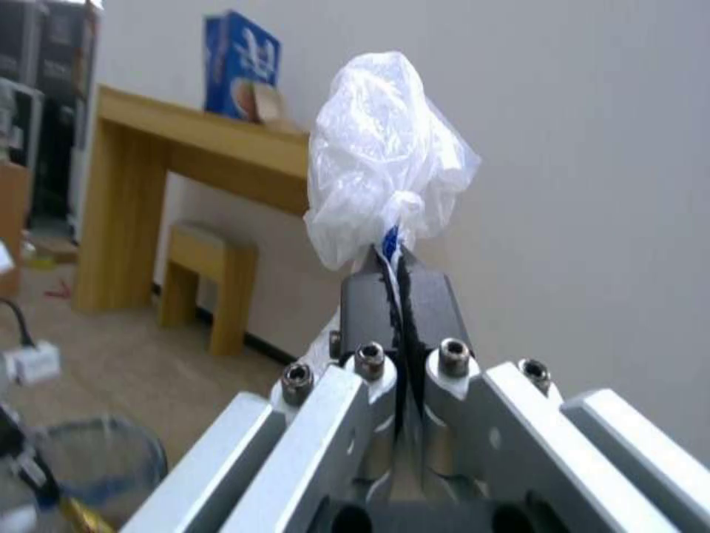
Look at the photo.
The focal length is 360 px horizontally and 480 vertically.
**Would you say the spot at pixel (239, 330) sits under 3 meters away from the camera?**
Yes

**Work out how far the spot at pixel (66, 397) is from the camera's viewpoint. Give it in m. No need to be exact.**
1.1 meters

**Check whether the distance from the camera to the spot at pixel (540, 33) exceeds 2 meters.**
No

